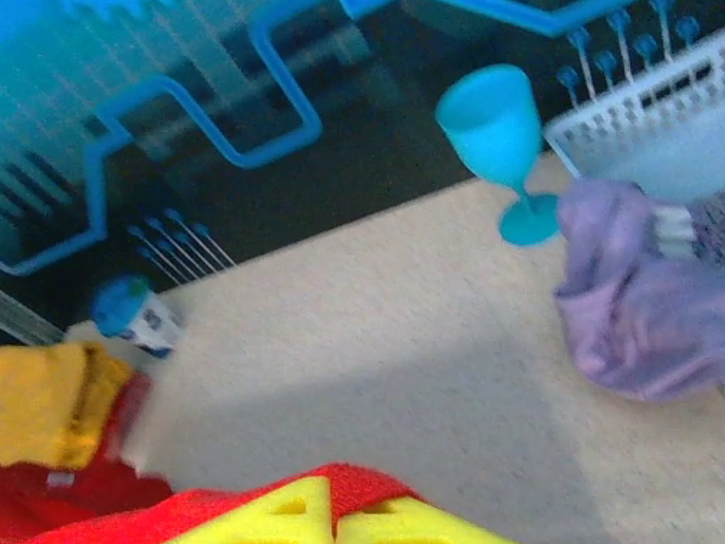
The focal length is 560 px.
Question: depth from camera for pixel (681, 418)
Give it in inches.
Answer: Looks like 17 in.

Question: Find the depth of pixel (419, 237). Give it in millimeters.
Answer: I'd say 689 mm.

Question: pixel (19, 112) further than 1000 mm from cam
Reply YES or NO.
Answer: NO

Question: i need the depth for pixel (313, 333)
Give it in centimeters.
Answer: Depth: 67 cm.

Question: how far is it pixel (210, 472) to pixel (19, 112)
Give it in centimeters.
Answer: About 49 cm.

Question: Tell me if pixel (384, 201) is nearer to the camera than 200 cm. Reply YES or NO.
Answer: YES

